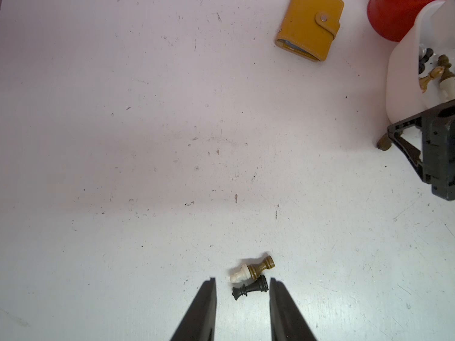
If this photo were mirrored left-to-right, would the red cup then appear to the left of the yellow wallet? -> Yes.
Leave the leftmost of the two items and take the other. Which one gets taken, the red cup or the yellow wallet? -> The red cup.
